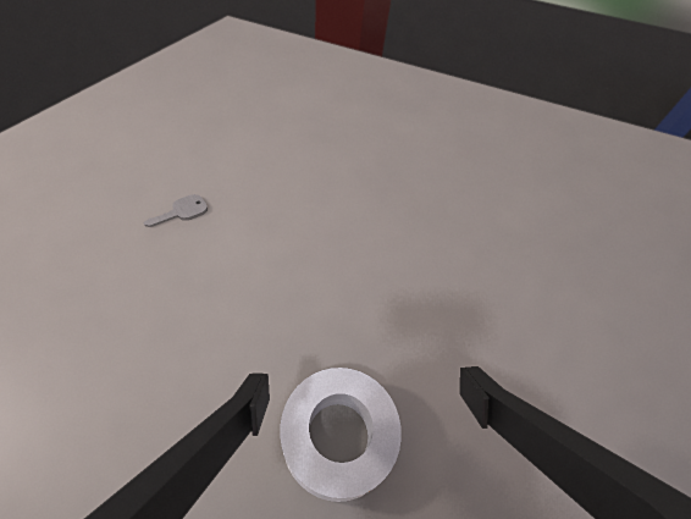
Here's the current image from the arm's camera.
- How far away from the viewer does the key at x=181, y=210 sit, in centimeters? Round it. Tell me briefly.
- Close to 28 cm.
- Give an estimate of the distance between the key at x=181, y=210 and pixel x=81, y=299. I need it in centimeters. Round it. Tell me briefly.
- About 9 cm apart.
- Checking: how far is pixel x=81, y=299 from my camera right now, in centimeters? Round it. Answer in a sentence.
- It's 22 cm away.
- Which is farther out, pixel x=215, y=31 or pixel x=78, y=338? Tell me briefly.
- Pixel x=215, y=31, by depth.
